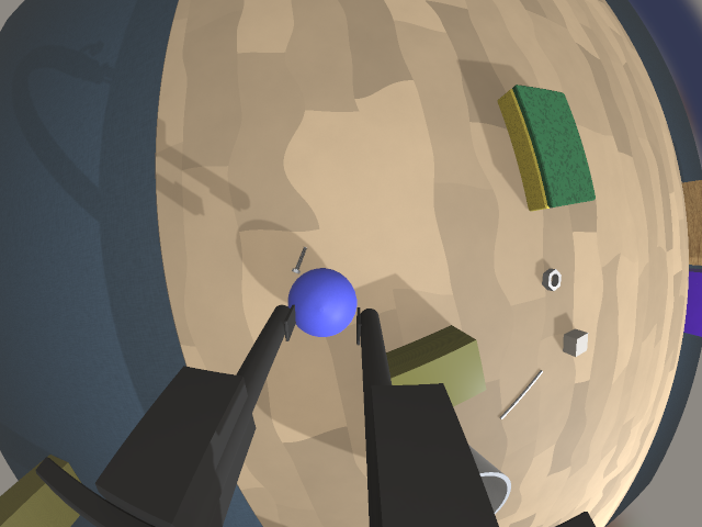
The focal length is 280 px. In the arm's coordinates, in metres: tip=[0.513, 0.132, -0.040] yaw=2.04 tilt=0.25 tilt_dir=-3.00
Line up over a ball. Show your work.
Ball: at (323, 302)
Where the gripper would land: (326, 308)
Offset right in the image ≈ -0.002 m
Offset up in the image ≈ 0.003 m
Image right, in the arm's axes = (cos(yaw), sin(yaw)) = (cos(2.04), sin(2.04)) = (-0.452, 0.892)
Image up, in the arm's axes = (-sin(yaw), cos(yaw)) = (-0.892, -0.452)
Move = offset right × image right + offset up × image up = -0.002 × (-0.452, 0.892) + 0.003 × (-0.892, -0.452) = (-0.002, -0.003) m
Target = tip + move = (0.513, 0.132) + (-0.002, -0.003) = (0.511, 0.129) m
Length of the move = √((-0.002)² + (-0.003)²) = 0.004 m
Lined up before moving (within 0.02 m)? 0.004 < 0.02, so yes
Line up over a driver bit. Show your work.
Driver bit: at (521, 394)
Where the gripper would land: (326, 308)
Offset right in the image ≈ 0.171 m
Offset up in the image ≈ -0.091 m
Image right, in the arm's axes = (cos(yaw), sin(yaw)) = (cos(2.04), sin(2.04)) = (-0.452, 0.892)
Image up, in the arm's axes = (-sin(yaw), cos(yaw)) = (-0.892, -0.452)
Move = offset right × image right + offset up × image up = 0.171 × (-0.452, 0.892) + (-0.091) × (-0.892, -0.452) = (0.004, 0.194) m
Target = tip + move = (0.513, 0.132) + (0.004, 0.194) = (0.517, 0.326) m
Length of the move = √(0.004² + 0.194²) = 0.194 m
Lined up before moving (within 0.02 m)? 0.194 ≥ 0.02, so no
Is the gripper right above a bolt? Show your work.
Bolt: at (299, 261)
Where the gripper would land: (326, 308)
Offset right in the image ≈ -0.017 m
Offset up in the image ≈ 0.022 m
Image right, in the arm's axes = (cos(yaw), sin(yaw)) = (cos(2.04), sin(2.04)) = (-0.452, 0.892)
Image up, in the arm's axes = (-sin(yaw), cos(yaw)) = (-0.892, -0.452)
Move = offset right × image right + offset up × image up = -0.017 × (-0.452, 0.892) + 0.022 × (-0.892, -0.452) = (-0.012, -0.025) m
Target = tip + move = (0.513, 0.132) + (-0.012, -0.025) = (0.501, 0.107) m
Length of the move = √((-0.012)² + (-0.025)²) = 0.028 m
Lined up (within 0.02 m)? 0.028 ≥ 0.02, so no
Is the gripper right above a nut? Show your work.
Nut: at (554, 280)
Where the gripper would land: (326, 308)
Offset right in the image ≈ 0.189 m
Offset up in the image ≈ 0.012 m
Image right, in the arm's axes = (cos(yaw), sin(yaw)) = (cos(2.04), sin(2.04)) = (-0.452, 0.892)
Image up, in the arm's axes = (-sin(yaw), cos(yaw)) = (-0.892, -0.452)
Move = offset right × image right + offset up × image up = 0.189 × (-0.452, 0.892) + 0.012 × (-0.892, -0.452) = (-0.096, 0.163) m
Target = tip + move = (0.513, 0.132) + (-0.096, 0.163) = (0.417, 0.295) m
Length of the move = √((-0.096)² + 0.163²) = 0.189 m
Lined up (within 0.02 m)? 0.189 ≥ 0.02, so no
